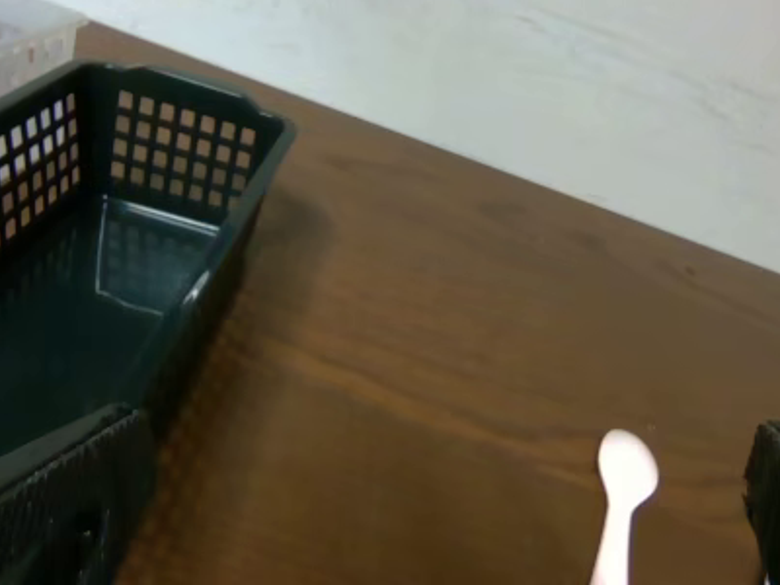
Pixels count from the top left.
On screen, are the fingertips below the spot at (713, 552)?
no
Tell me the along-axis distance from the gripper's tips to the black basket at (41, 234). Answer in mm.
235 millimetres
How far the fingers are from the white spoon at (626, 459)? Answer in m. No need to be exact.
0.29 metres
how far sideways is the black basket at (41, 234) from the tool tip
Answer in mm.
219 millimetres to the left
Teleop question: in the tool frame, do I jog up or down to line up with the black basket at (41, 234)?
down
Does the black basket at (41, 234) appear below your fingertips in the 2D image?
no
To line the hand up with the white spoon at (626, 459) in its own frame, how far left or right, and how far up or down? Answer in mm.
99 millimetres to the right; 187 millimetres down
